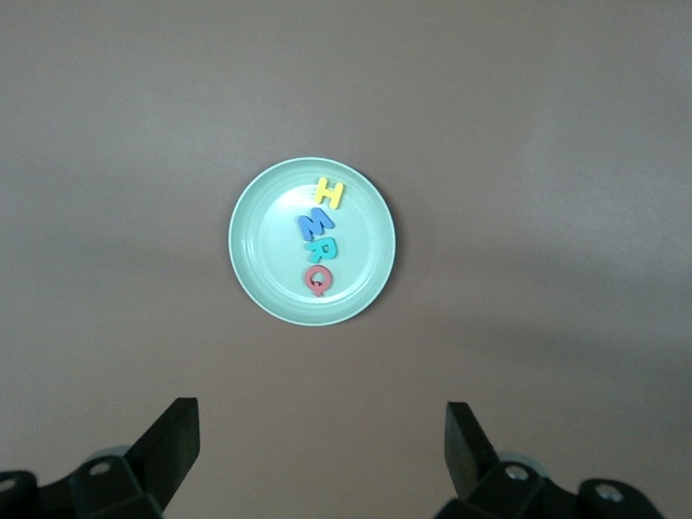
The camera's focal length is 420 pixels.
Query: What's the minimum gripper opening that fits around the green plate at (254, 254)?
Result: 0.199m
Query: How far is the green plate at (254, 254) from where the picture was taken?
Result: 0.518m
